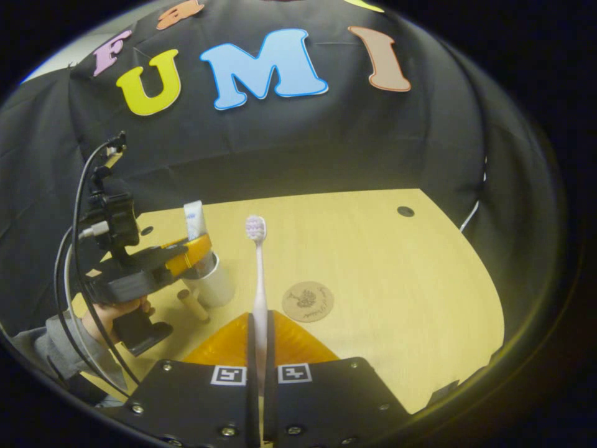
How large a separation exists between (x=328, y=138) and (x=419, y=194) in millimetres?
391

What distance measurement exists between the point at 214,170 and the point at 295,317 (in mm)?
627

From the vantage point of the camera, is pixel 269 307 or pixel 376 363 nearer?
pixel 376 363

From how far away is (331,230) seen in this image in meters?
0.487

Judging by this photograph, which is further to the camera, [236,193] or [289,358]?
[236,193]

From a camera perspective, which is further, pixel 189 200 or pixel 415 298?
pixel 189 200

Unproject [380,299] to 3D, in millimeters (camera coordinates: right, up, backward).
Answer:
(145, -141, -299)

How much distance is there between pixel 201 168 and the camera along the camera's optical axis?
0.660m

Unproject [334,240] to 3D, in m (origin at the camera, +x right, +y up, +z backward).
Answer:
(0.083, -0.042, -0.451)

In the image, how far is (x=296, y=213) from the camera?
577 millimetres

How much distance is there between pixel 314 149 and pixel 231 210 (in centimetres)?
35.3

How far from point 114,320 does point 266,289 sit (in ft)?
0.834

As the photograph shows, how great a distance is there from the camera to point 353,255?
1.315ft

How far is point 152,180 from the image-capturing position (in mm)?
689

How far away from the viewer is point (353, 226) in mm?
497

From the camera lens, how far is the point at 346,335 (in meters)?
0.250

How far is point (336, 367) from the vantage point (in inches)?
2.62

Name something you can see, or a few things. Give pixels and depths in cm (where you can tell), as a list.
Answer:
- wooden desktop [389, 267]: 36.0 cm
- round coaster [308, 301]: 30.2 cm
- white cup [215, 283]: 26.4 cm
- toothbrush [259, 274]
